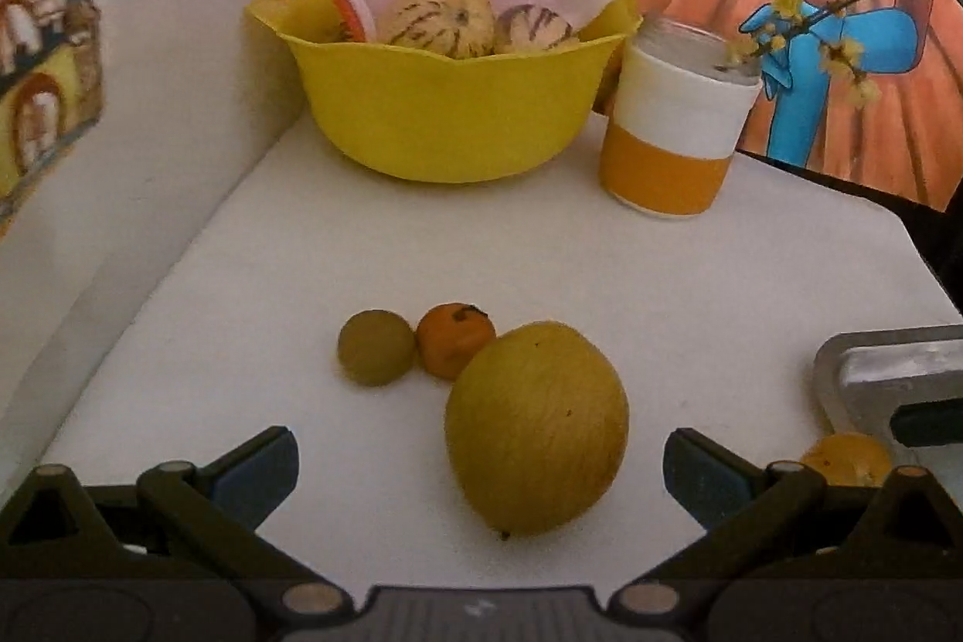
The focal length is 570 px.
Prompt: Tell me how wide the small green fruit at [376, 347] is.
Response: About 0.029m.

Prompt: camera to the white table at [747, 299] distance pls
Response: About 0.279m.

Prompt: Which is nearer to us in this shot, the metal tray or the small green fruit at [376, 347]?
Response: The small green fruit.

Prompt: Any idea how far the large yellow fruit at [535, 426] is from the small green fruit at [376, 347]?
Response: About 0.074m.

Prompt: I want the one farther from the camera, the small orange or the yellow bowl.
Response: The yellow bowl.

